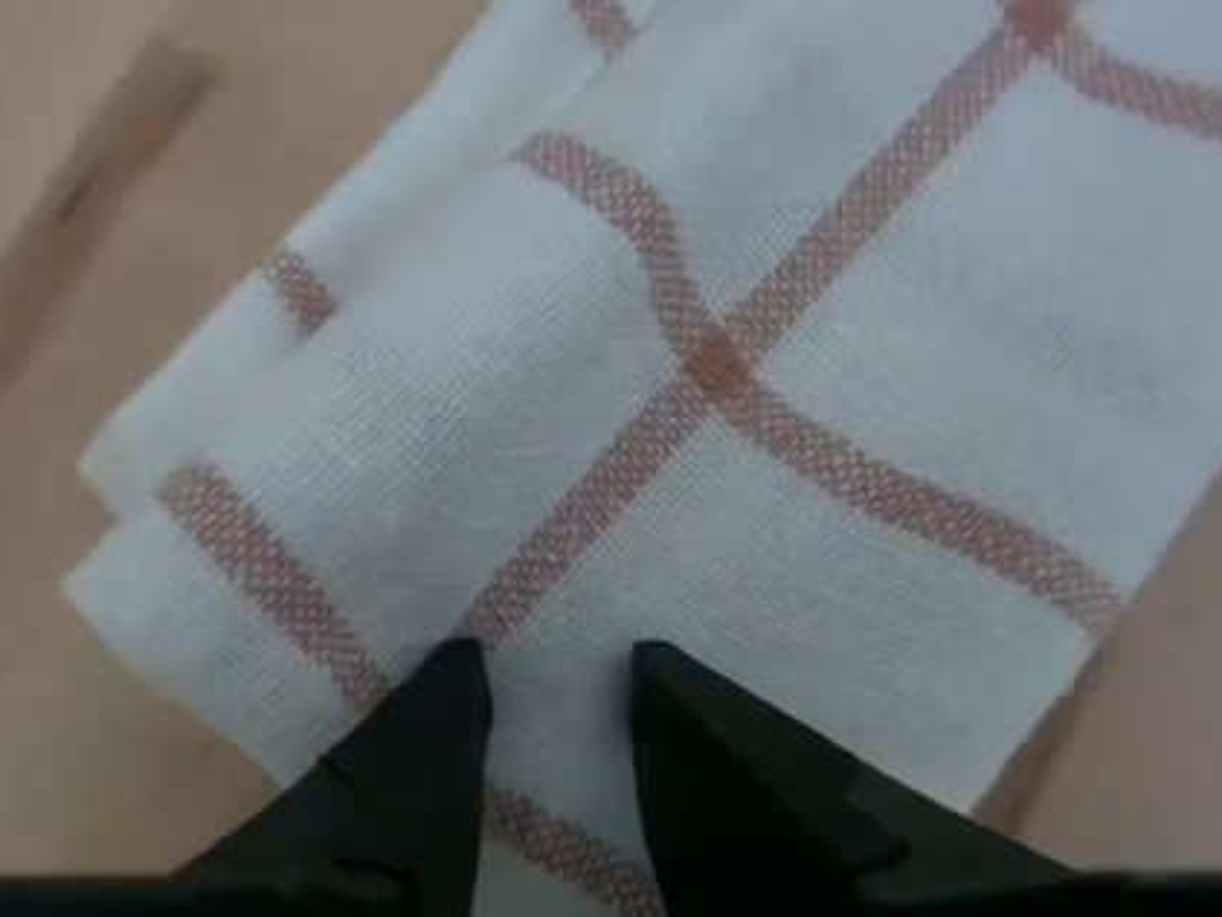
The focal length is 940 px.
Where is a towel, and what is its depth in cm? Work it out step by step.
Position in the image: (764, 349)
Edges: (447, 66), (1105, 627)
Span in the image = sqrt((1105 - 447)^2 + (627 - 66)^2) = 865 px
True span ≈ 10.5 cm
Depth = focal length * true span / span in the image = 940 * 10.5 / 865 = 11.4 cm
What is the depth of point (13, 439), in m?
0.119
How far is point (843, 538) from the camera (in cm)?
11.0
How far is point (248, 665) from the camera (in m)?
0.103
